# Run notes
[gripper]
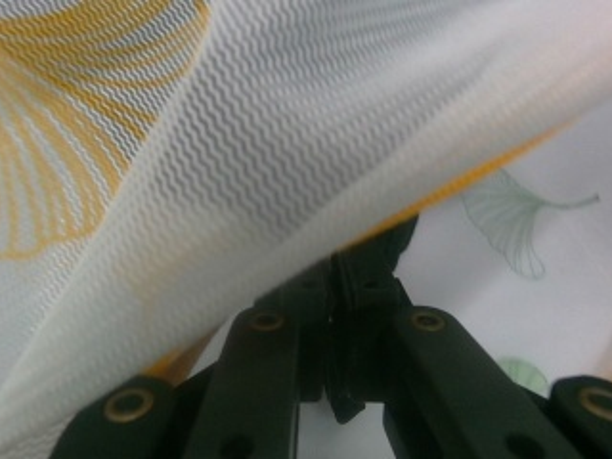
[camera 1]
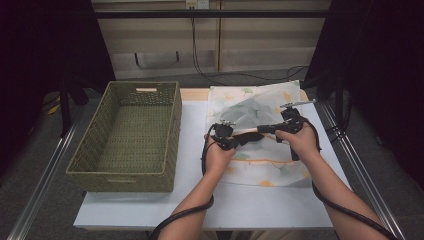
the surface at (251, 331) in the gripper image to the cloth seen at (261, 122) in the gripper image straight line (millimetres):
39
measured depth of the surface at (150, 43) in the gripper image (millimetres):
92
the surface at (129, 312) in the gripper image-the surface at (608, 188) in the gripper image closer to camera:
surface at (129, 312) in the gripper image
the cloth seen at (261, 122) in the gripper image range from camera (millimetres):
79
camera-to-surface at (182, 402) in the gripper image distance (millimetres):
61
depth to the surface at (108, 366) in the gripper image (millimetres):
73
